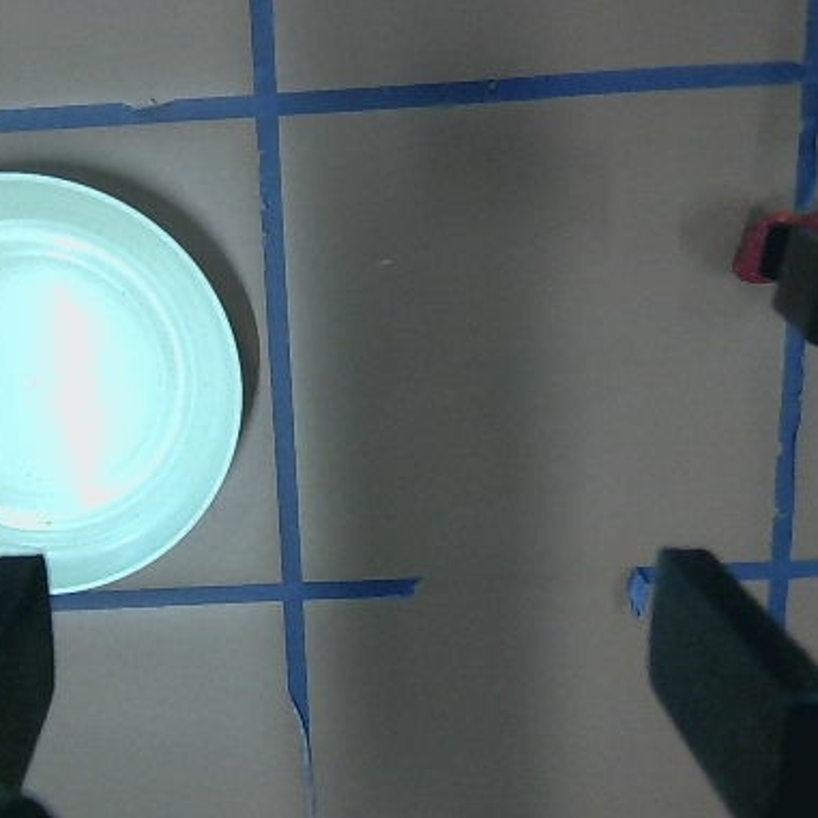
The gripper's remaining advance to be level with the plate near 24,366 is 304 millimetres.
Measured left/right from the fingertips, the plate near 24,366 sits 136 millimetres left.
